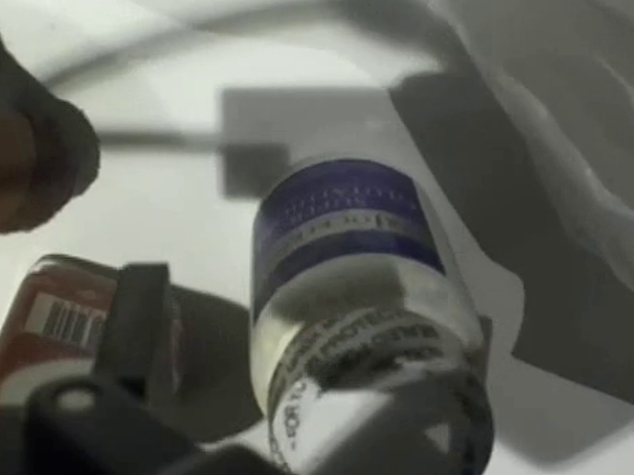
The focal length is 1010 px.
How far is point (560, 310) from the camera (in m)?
0.27
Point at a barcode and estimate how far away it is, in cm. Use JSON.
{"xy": [62, 321], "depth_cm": 23.1}
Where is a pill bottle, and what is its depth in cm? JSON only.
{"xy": [368, 349], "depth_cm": 17.3}
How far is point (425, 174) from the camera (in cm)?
25.1
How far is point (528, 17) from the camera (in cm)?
17.6
